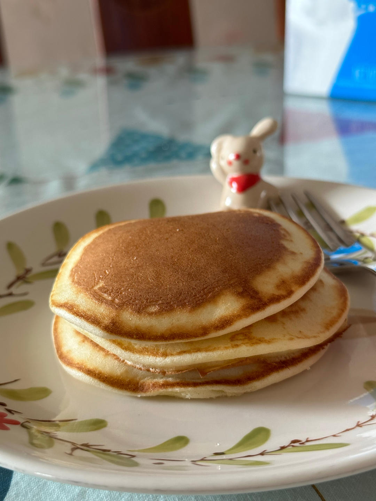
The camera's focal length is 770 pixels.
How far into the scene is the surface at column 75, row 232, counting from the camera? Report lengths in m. 0.359 meters
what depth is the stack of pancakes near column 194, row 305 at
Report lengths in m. 0.265 meters
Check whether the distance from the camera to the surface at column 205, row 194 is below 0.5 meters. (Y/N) Y
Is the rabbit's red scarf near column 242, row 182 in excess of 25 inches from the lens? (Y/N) N
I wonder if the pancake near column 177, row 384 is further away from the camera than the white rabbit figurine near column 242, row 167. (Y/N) N
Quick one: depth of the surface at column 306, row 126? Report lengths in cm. 51.9 centimeters
